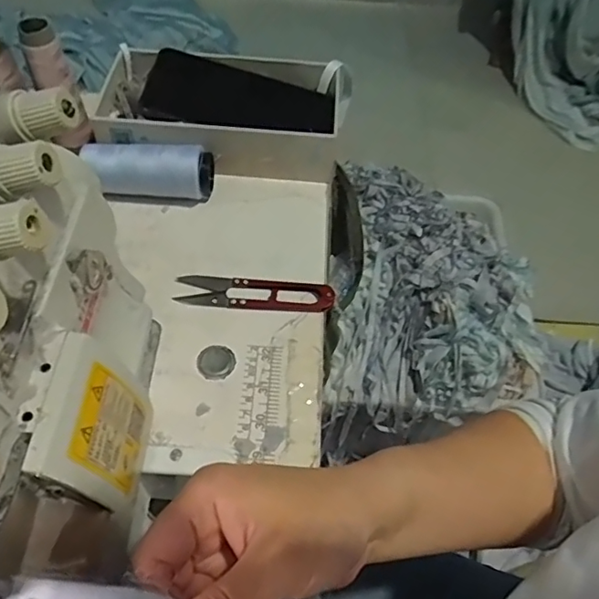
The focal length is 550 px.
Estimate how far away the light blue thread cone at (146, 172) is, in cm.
46.5
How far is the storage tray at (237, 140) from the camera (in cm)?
50.4
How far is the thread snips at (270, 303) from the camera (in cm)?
41.4
